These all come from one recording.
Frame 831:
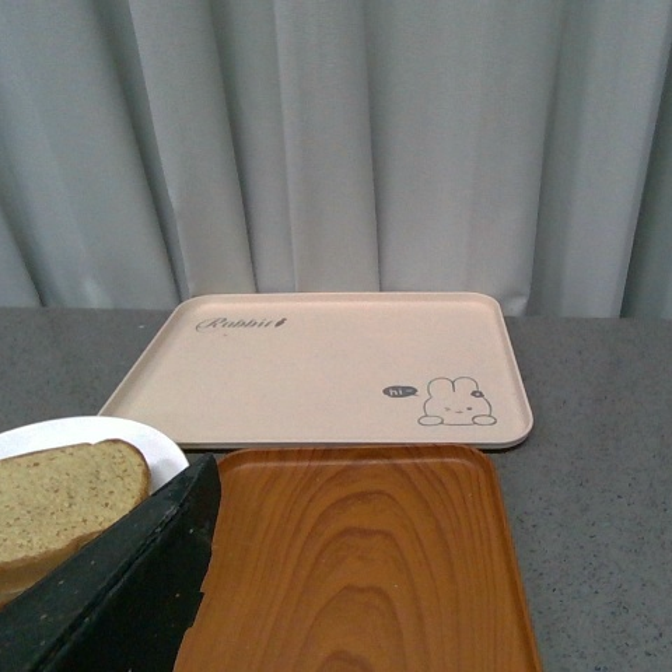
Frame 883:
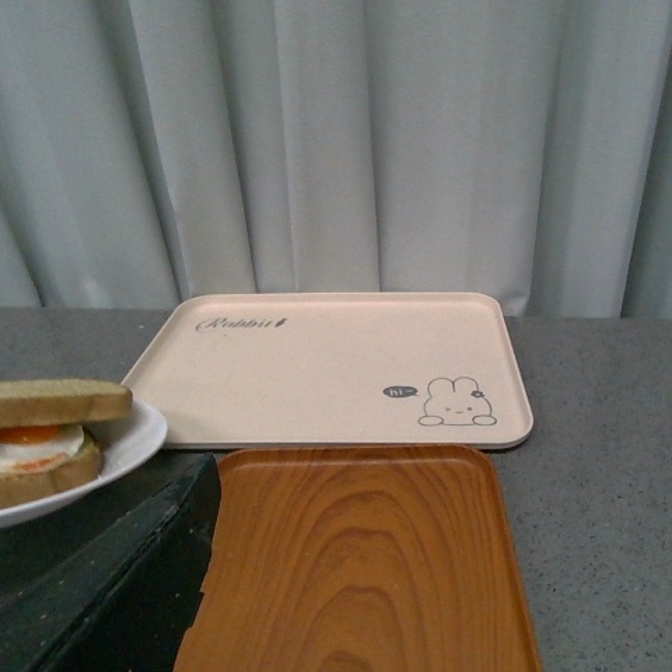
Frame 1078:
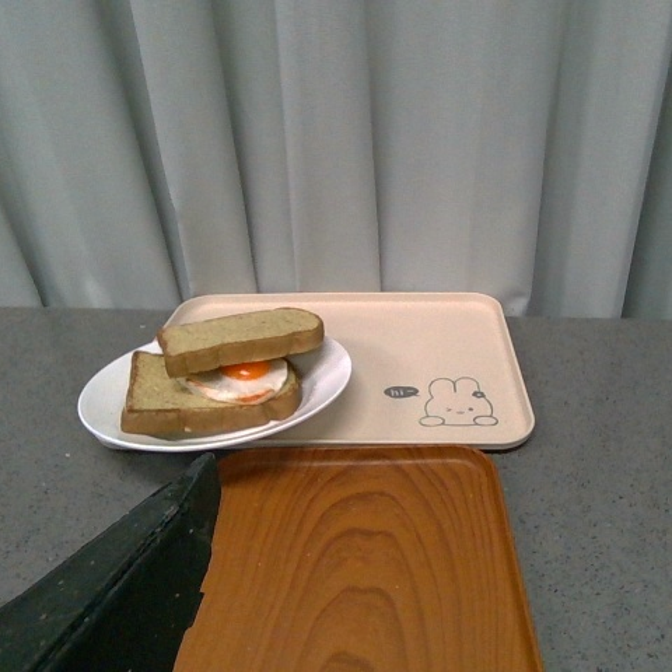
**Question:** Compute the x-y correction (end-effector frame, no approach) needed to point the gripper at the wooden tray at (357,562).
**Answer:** Left by 3.2 cm; down by 23.8 cm.

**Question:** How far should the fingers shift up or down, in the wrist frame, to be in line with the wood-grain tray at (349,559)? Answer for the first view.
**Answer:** Down by 23.8 cm.

